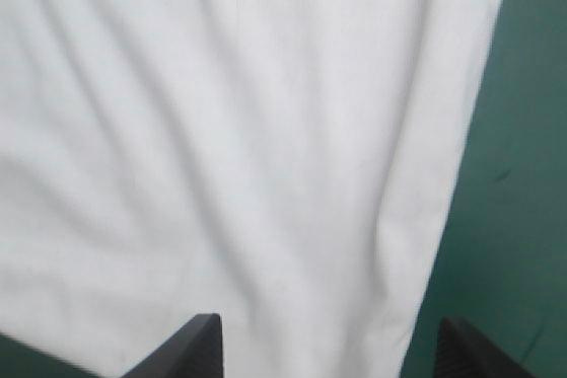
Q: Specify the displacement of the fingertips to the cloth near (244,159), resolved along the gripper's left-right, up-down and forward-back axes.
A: 3.9 cm left, 1.6 cm up, 12.8 cm forward.
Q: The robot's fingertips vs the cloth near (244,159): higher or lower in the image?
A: Lower.
